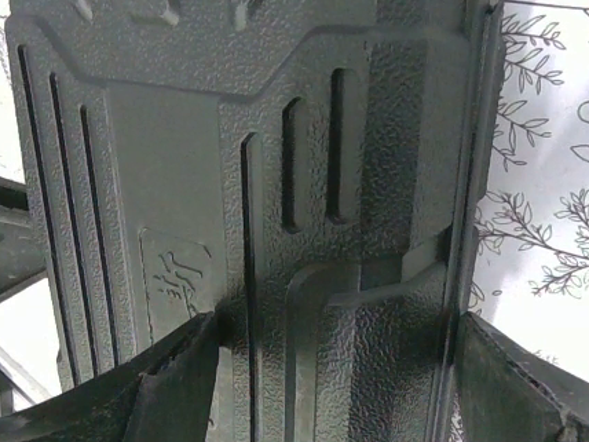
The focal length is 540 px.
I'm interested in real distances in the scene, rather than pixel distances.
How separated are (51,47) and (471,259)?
0.127 metres

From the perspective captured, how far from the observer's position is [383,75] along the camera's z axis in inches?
3.94

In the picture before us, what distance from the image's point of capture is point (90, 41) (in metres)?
0.148

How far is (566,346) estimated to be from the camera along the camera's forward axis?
0.155 meters

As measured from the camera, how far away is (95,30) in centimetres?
14.5

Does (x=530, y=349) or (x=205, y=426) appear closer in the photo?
(x=205, y=426)

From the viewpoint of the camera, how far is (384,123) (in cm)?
10.3

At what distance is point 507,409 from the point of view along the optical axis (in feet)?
0.306

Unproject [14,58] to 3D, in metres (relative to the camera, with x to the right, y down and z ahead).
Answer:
(-0.081, -0.047, 0.166)

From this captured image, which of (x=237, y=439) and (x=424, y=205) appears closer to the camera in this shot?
(x=424, y=205)

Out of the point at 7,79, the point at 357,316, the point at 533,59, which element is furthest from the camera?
the point at 7,79

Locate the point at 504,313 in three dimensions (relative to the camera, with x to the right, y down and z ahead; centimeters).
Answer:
(6.7, 2.9, 16.5)

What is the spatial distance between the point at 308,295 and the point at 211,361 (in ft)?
0.108

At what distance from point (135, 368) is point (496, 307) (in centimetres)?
11.4

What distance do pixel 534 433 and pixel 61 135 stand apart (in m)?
0.146

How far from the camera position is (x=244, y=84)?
120mm

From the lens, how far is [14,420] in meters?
0.077

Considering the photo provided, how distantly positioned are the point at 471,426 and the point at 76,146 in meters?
0.130

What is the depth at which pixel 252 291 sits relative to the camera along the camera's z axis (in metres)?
0.134

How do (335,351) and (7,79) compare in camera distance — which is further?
(7,79)

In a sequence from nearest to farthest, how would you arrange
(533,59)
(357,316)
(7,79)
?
1. (357,316)
2. (533,59)
3. (7,79)

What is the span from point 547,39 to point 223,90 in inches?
3.39

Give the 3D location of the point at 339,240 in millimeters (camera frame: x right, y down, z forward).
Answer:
(10, 4, 113)
